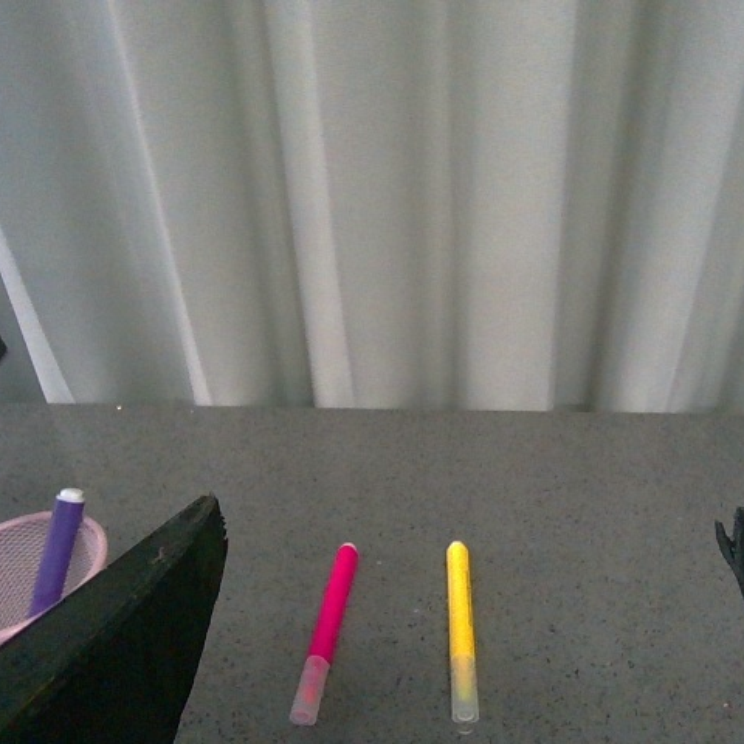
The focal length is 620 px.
If the purple pen at (67, 512) and the pink pen at (318, 662) swapped places, would the purple pen at (67, 512) end up farther left in the picture?
A: no
B: yes
Answer: A
Would light from a torch held at the purple pen at (67, 512) have to travel right or left across the picture to reach the pink pen at (318, 662)?
A: right
B: left
Answer: A
